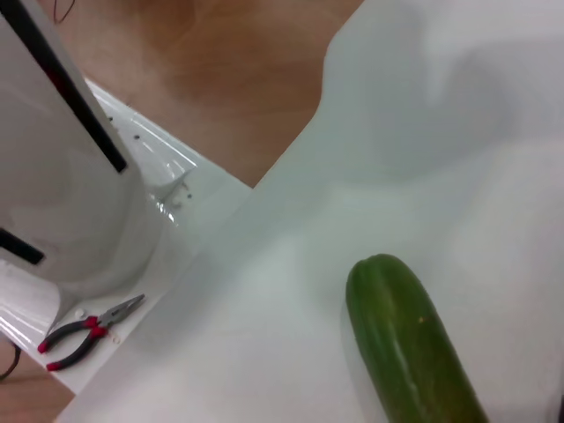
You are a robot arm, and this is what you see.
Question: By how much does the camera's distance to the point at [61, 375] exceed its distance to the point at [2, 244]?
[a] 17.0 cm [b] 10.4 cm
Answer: a

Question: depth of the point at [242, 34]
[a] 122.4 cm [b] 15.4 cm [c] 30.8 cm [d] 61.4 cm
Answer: a

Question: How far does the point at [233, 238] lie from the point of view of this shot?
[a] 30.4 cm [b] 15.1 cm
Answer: a

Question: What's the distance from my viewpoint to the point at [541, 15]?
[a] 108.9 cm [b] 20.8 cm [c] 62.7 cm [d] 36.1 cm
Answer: d

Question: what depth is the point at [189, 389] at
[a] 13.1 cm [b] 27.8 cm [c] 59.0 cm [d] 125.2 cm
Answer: b

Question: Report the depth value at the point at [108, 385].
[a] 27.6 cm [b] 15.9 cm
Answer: a

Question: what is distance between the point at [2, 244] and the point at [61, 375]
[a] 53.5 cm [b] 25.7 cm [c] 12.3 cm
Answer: b

